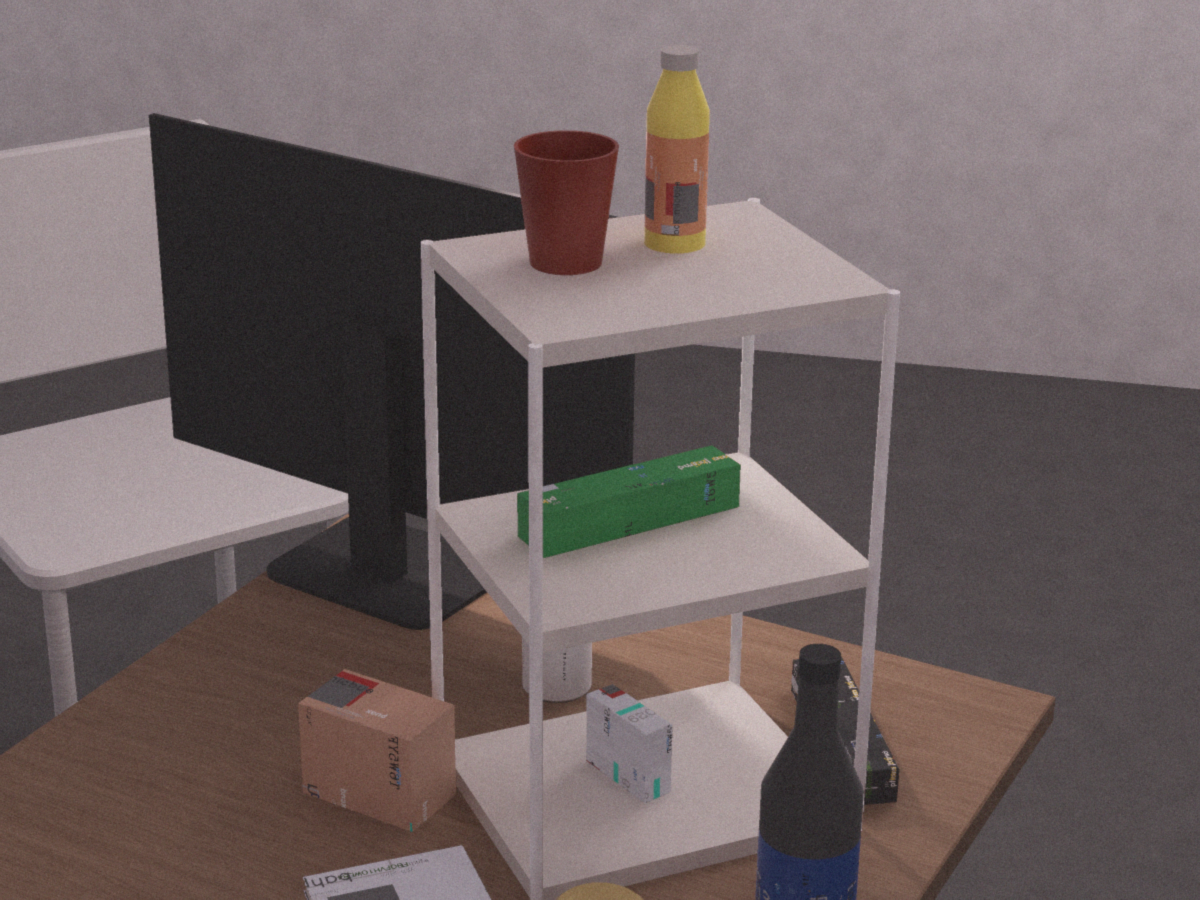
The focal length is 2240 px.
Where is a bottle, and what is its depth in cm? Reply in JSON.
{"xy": [811, 797], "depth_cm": 161.9}
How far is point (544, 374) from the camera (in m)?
2.130
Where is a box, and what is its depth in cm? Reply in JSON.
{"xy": [629, 743], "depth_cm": 192.6}
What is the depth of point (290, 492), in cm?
285.7
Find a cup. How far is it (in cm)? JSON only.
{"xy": [566, 198], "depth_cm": 171.4}
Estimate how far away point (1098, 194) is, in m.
4.246
